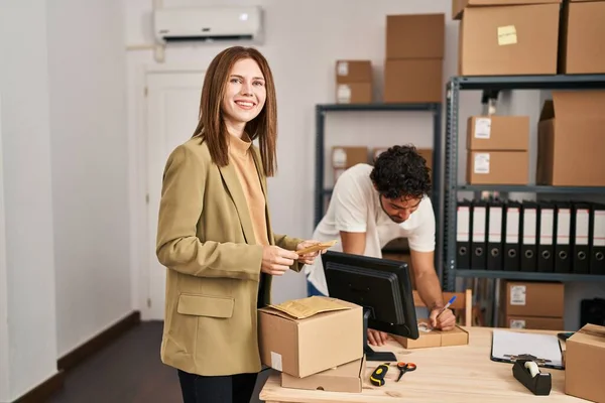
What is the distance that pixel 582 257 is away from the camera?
254cm

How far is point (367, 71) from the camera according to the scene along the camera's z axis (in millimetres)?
3775

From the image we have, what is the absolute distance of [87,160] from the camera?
12.1ft

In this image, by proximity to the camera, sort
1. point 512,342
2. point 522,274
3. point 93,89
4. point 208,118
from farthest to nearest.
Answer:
point 93,89
point 522,274
point 512,342
point 208,118

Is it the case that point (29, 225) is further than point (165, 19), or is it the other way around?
point (165, 19)

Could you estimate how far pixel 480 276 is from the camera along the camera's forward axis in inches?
102

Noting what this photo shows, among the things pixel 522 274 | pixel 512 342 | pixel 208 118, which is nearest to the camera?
pixel 208 118

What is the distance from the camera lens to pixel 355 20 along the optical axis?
4047 millimetres

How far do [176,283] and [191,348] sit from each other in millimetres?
165

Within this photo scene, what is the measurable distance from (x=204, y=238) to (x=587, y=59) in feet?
6.54

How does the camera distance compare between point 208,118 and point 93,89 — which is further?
point 93,89

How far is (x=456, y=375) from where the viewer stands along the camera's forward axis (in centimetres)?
152

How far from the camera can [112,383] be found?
3.19 metres

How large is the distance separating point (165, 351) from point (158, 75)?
3.30m

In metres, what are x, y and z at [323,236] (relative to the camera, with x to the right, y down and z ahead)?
(0.09, 0.16, 2.46)

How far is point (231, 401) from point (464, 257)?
1552 mm

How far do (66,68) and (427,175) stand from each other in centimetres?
261

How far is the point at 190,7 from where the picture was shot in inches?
162

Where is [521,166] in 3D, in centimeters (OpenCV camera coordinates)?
(102, -16, 251)

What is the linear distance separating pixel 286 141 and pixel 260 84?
2750 millimetres

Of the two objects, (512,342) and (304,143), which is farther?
(304,143)

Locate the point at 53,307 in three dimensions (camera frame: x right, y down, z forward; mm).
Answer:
(-1368, 586, 2984)

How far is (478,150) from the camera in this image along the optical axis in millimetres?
2525
